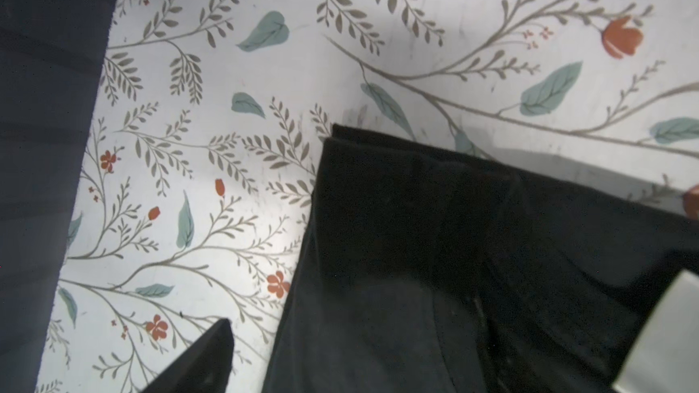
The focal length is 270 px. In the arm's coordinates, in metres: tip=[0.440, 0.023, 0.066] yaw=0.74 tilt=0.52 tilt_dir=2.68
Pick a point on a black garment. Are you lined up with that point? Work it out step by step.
Black garment: pixel (437, 230)
Going straight down, the gripper lands at: (365, 301)
Offset right in the picture ≈ 0.031 m
Offset up in the picture ≈ 0.030 m
Picture right, in the arm's axes = (cos(yaw), sin(yaw)) = (cos(0.74), sin(0.74)) = (0.738, 0.674)
Picture up, in the arm's axes = (-sin(yaw), cos(yaw)) = (-0.674, 0.738)
Move = offset right × picture right + offset up × picture up = 0.031 × (0.738, 0.674) + 0.030 × (-0.674, 0.738) = (0.003, 0.043) m
Goal = tip + move = (0.440, 0.023) + (0.003, 0.043) = (0.443, 0.066) m
Distance to move = √(0.003² + 0.043²) = 0.043 m
Lined up (within 0.02 m)? 0.043 ≥ 0.02, so no
